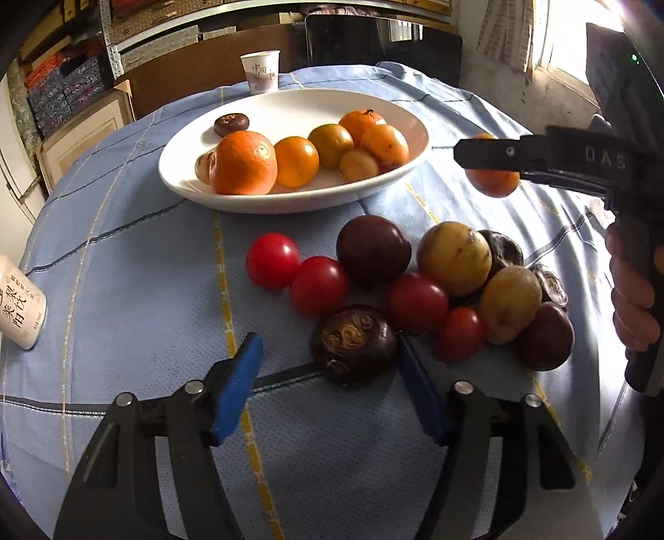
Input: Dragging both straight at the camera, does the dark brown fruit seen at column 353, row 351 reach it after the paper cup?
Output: No
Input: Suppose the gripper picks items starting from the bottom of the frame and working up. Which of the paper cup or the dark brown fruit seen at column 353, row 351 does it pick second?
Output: The paper cup
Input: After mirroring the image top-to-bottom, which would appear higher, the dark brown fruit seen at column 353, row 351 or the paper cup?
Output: The dark brown fruit
